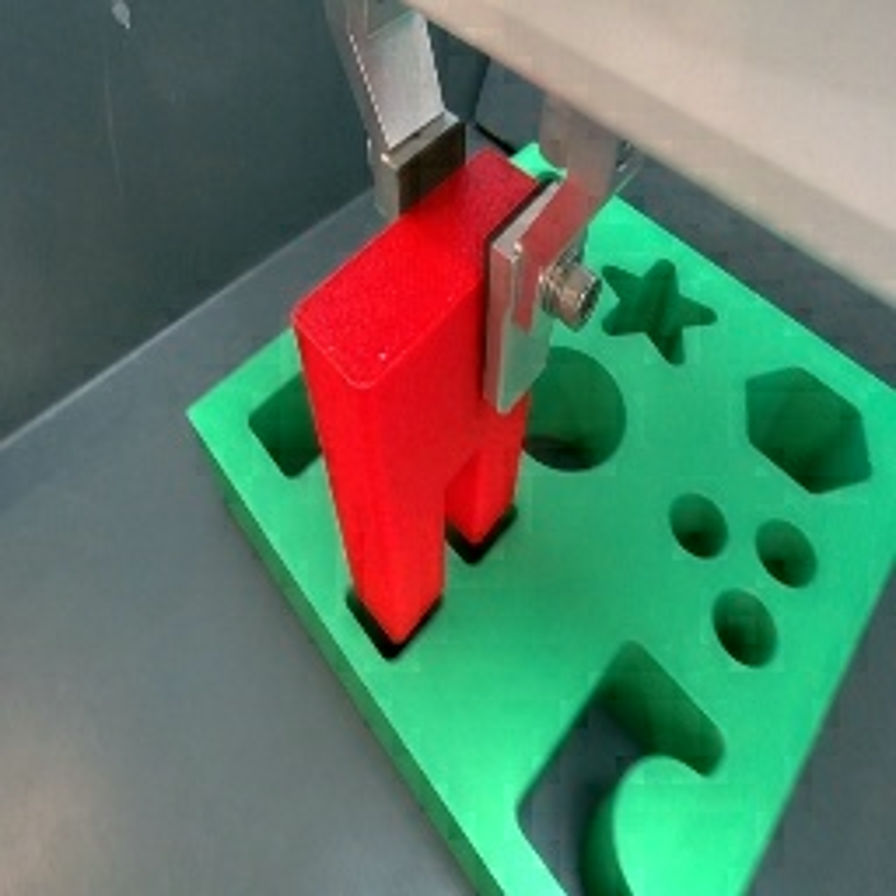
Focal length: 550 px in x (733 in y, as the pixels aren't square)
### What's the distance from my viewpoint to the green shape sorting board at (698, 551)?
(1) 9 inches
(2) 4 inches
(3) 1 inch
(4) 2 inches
(1) 9 inches

